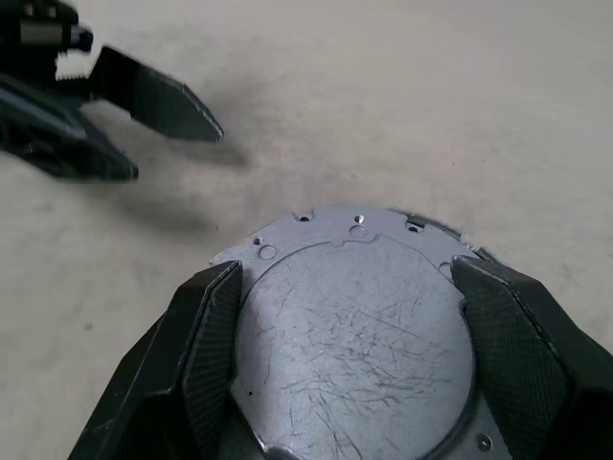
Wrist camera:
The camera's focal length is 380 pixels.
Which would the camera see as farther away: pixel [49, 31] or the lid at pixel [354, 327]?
pixel [49, 31]
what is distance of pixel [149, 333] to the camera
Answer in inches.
2.7 in
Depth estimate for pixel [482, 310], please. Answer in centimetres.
8.5 cm
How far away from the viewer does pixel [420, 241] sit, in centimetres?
10.9 cm
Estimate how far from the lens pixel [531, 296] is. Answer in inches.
2.8 in
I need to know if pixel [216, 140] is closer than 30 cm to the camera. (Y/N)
Y
